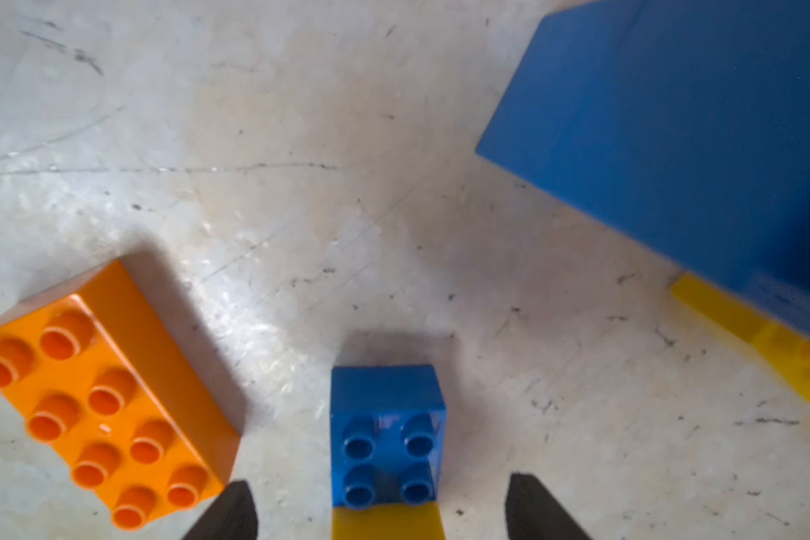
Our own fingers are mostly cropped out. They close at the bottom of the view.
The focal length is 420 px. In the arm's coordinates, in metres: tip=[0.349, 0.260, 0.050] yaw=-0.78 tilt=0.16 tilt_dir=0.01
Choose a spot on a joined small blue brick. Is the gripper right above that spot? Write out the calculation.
Joined small blue brick: at (386, 432)
Spot straight below the gripper: (372, 450)
Error right in the picture ≈ 0.004 m
Error up in the picture ≈ 0.004 m
Picture right, in the arm's axes = (cos(yaw), sin(yaw)) = (cos(-0.78), sin(-0.78)) = (0.711, -0.703)
Picture up, in the arm's axes = (-sin(yaw), cos(yaw)) = (0.703, 0.711)
Move = error right × picture right + error up × picture up = 0.004 × (0.711, -0.703) + 0.004 × (0.703, 0.711) = (0.006, 0.000) m
Goal = tip + move = (0.349, 0.260) + (0.006, 0.000) = (0.355, 0.260) m
Distance to move = √(0.006² + 0.000²) = 0.006 m
Lined up (within 0.02 m)? 0.006 < 0.02, so yes
